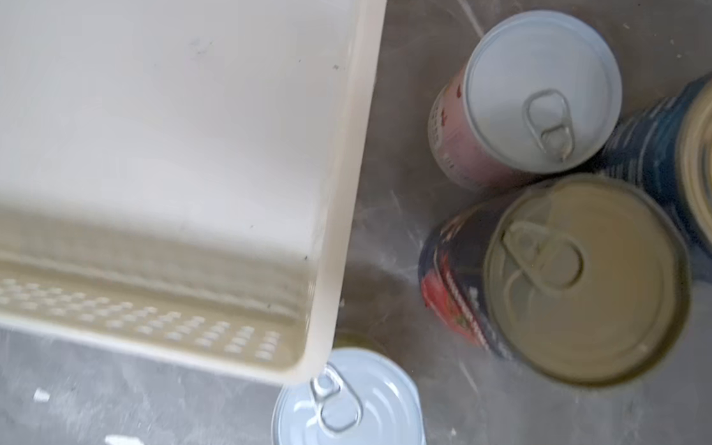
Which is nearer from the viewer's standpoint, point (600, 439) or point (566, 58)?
point (566, 58)

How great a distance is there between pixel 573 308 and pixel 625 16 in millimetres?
208

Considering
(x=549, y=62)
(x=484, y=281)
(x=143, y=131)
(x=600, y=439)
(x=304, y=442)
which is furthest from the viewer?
(x=600, y=439)

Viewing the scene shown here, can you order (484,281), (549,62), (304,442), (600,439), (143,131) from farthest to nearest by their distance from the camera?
1. (600,439)
2. (143,131)
3. (549,62)
4. (304,442)
5. (484,281)

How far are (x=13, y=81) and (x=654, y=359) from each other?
360 millimetres

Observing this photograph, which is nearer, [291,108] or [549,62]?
[549,62]

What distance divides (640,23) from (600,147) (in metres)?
0.12

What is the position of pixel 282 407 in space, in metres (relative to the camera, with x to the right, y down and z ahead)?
(-0.037, 0.083, 0.202)

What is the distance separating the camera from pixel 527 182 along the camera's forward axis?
0.776ft

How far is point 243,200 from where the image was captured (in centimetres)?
26.1

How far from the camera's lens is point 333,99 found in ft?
0.89

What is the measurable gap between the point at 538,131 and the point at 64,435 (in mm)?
314

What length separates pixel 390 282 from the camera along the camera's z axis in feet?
0.89

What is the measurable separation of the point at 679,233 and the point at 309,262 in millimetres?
166

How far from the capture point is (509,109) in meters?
0.23

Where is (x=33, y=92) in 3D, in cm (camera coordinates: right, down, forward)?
(-20.9, -8.0, 24.6)

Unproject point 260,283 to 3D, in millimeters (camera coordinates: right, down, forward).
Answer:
(-60, 35, 259)

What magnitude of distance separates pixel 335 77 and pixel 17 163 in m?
0.21

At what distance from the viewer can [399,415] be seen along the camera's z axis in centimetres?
21.2

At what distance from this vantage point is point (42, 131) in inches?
9.67

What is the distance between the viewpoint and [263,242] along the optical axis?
10.28 inches

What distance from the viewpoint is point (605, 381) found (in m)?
0.18

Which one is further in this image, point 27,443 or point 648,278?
point 27,443
